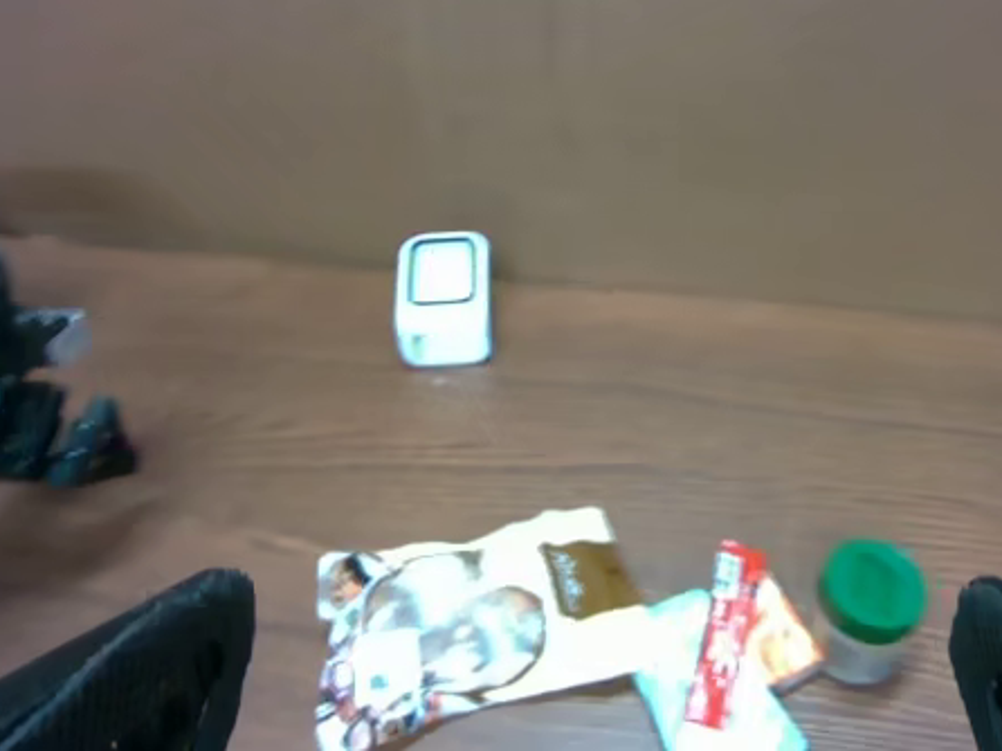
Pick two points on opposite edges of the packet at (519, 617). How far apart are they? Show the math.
True size ≈ 22.0 cm
Opposite edges: (330, 654), (639, 595)
Size in pixels = √((639 - 330)² + (654 - 595)²) = 315 px
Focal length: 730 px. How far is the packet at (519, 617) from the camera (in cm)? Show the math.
Depth = focal length × true size / size in pixels = 730 × 22.0 / 315 = 51.0 cm
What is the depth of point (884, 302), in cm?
79.4
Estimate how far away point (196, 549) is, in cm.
59.9
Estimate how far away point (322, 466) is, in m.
0.662
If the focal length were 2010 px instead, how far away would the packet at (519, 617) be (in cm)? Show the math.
Depth = focal length × true size / size in pixels = 2010 × 22.0 / 315 = 140.4 cm
